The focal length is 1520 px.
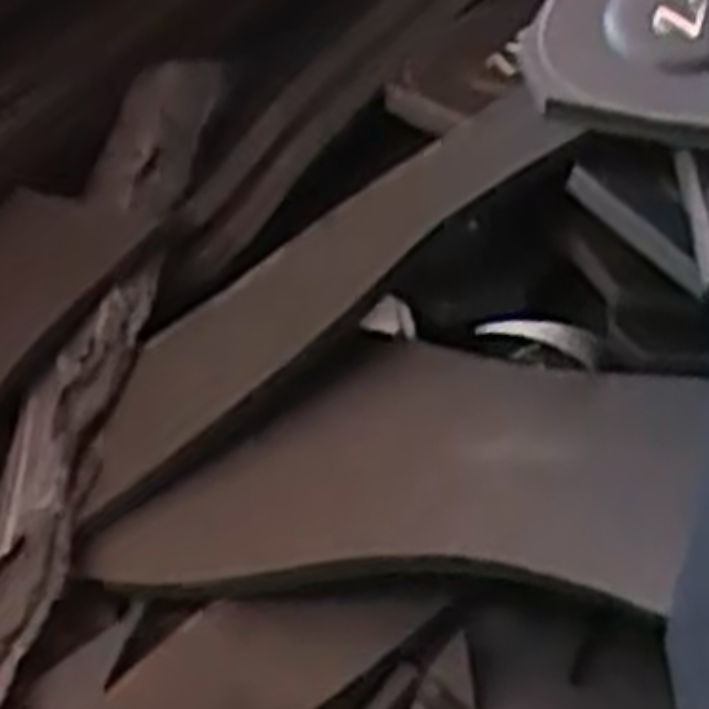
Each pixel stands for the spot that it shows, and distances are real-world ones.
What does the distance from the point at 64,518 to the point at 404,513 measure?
0.120 metres

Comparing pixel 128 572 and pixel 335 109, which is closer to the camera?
pixel 128 572

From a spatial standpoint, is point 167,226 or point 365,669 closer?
point 365,669

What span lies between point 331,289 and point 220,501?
0.259ft

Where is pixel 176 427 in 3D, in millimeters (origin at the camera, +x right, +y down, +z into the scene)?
(-59, 24, 508)

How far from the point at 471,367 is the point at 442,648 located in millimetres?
89

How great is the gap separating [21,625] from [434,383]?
154mm

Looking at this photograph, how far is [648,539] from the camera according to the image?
0.428 meters

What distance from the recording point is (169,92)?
578mm

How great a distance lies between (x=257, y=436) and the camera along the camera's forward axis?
0.510 m

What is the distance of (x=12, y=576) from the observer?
0.505m

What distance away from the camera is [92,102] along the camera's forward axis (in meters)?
0.588

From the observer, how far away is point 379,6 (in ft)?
1.913

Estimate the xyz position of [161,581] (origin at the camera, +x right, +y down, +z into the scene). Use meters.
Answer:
(-0.062, 0.073, 0.499)

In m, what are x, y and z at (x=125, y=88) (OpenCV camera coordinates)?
(-0.091, -0.105, 0.596)

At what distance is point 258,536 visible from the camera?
0.487 m

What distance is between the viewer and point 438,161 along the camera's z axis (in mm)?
501

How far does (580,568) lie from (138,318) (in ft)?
0.637

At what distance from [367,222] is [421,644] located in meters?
0.139

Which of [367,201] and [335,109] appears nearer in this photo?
[367,201]

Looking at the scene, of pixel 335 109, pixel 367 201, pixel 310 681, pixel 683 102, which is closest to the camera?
pixel 683 102

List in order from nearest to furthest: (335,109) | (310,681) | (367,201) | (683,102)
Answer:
1. (683,102)
2. (310,681)
3. (367,201)
4. (335,109)

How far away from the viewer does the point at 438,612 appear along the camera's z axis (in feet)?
1.589
